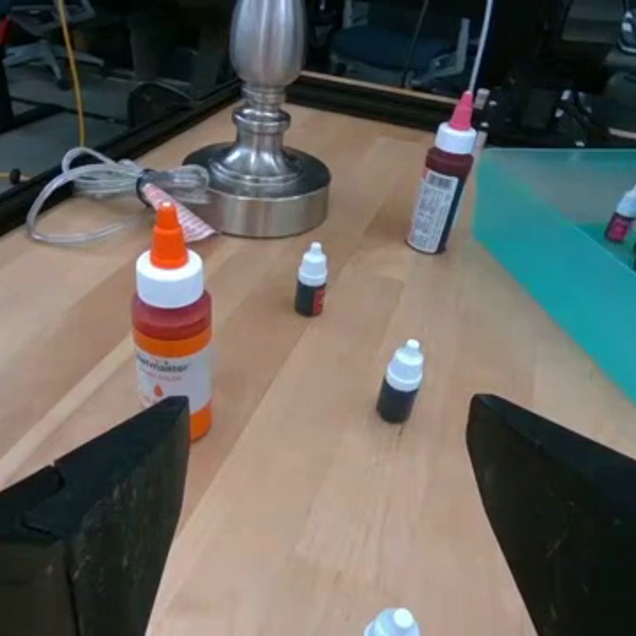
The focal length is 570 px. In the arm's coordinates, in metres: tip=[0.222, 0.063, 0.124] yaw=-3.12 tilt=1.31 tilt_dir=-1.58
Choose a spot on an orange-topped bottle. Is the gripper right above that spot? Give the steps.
Orange-topped bottle: at (174, 299)
Going straight down, the gripper lands: below the picture
Offset right in the picture: about -0.050 m
Offset up in the picture: about 0.118 m
Picture right, in the arm's axes = (cos(yaw), sin(yaw)) = (cos(-3.12), sin(-3.12)) = (-1.000, -0.022)
Picture up, in the arm's axes = (-sin(yaw), cos(yaw)) = (0.022, -1.000)
Move = offset right * picture right + offset up * picture up = -0.050 * (-1.000, -0.022) + 0.118 * (0.022, -1.000) = (0.053, -0.117) m
Goal = tip + move = (0.222, 0.063) + (0.053, -0.117) = (0.275, -0.054) m
Distance to move = sqrt(0.053^2 + (-0.117)^2) = 0.128 m
Lined up (within 0.02 m)? 0.128 >= 0.02, so no
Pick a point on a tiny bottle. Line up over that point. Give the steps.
Tiny bottle: at (315, 262)
Going straight down, the gripper lands: below the picture
Offset right in the picture: about 0.019 m
Offset up in the picture: about 0.238 m
Picture right, in the arm's axes = (cos(yaw), sin(yaw)) = (cos(-3.12), sin(-3.12)) = (-1.000, -0.022)
Picture up, in the arm's axes = (-sin(yaw), cos(yaw)) = (0.022, -1.000)
Move = offset right * picture right + offset up * picture up = 0.019 * (-1.000, -0.022) + 0.238 * (0.022, -1.000) = (-0.014, -0.238) m
Goal = tip + move = (0.222, 0.063) + (-0.014, -0.238) = (0.208, -0.175) m
Distance to move = sqrt((-0.014)^2 + (-0.238)^2) = 0.238 m
Lined up already (within 0.02 m)? 0.238 >= 0.02, so no
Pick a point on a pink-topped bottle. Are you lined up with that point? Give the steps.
Pink-topped bottle: at (451, 152)
Going straight down, the gripper lands: below the picture
Offset right in the picture: about 0.114 m
Offset up in the picture: about 0.325 m
Picture right, in the arm's axes = (cos(yaw), sin(yaw)) = (cos(-3.12), sin(-3.12)) = (-1.000, -0.022)
Picture up, in the arm's axes = (-sin(yaw), cos(yaw)) = (0.022, -1.000)
Move = offset right * picture right + offset up * picture up = 0.114 * (-1.000, -0.022) + 0.325 * (0.022, -1.000) = (-0.107, -0.328) m
Goal = tip + move = (0.222, 0.063) + (-0.107, -0.328) = (0.115, -0.265) m
Distance to move = sqrt((-0.107)^2 + (-0.328)^2) = 0.345 m
Lined up (within 0.02 m)? 0.345 >= 0.02, so no
